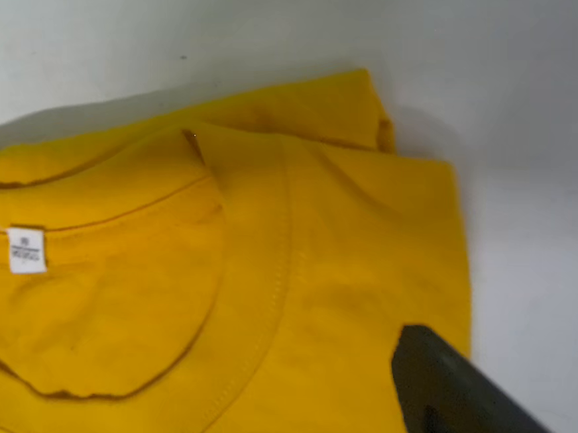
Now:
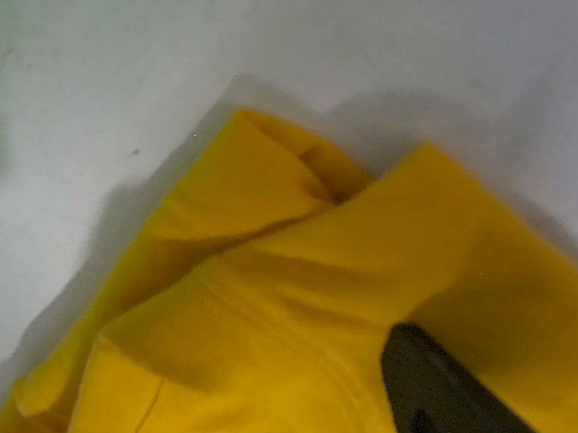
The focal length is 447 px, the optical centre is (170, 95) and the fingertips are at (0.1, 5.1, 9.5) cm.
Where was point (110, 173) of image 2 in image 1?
[154, 62]
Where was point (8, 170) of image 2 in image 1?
[76, 19]
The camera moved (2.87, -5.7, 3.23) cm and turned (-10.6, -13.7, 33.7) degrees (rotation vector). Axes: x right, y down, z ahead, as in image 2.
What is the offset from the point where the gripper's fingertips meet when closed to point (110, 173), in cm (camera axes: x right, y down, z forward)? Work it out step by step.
In image 1: (154, 62)
Lens distortion: small
With the camera's turn undone = (154, 62) rotated by (10.6, 13.7, -33.7) degrees = (216, -36)
Disparity in y = -36 - 173 = -209 px
Pixels from centre = -36 - 95 = -131 px
Depth = (focal length * move down - pixels from centre * move ahead) / disparity = (447 * (-5.7) - (-131) * 3.23) / (-209) = (-2547.9 - (-423.13)) / (-209) = -2124.77 / (-209) = 10.2 cm
Right of the camera = (x - centre x) * depth / focal length = (110 - 170) * 10.2 / 447 = -1.4 cm
Down from the camera = (y - centre y) * depth / focal length = (173 - 95) * 10.2 / 447 = 1.8 cm
From the fingertips = (right, down, depth) - fingertips = (-1.4, 1.8, 10.2) - (0.1, 5.1, 9.5) = (-1.5, -3.3, 0.7) cm
Between the fingers? no
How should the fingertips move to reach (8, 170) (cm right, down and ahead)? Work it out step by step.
In image 1: (76, 19)
Lens distortion: small
With the camera's turn undone = (76, 19) rotated by (10.6, 13.7, -33.7) degrees = (127, -25)
Disparity in y = -25 - 170 = -195 px
Pixels from centre = -25 - 95 = -120 px
Depth = (focal length * move down - pixels from centre * move ahead) / disparity = (447 * (-5.7) - (-120) * 3.23) / (-195) = (-2547.9 - (-387.6)) / (-195) = -2160.3 / (-195) = 11.1 cm
Right of the camera: about -4.0 cm
Down from the camera: about 1.7 cm
From the fingertips = (right, down, depth) - fingertips = (-4.0, 1.7, 11.1) - (0.1, 5.1, 9.5) = (-4.1, -3.4, 1.6) cm
Between the fingers? no
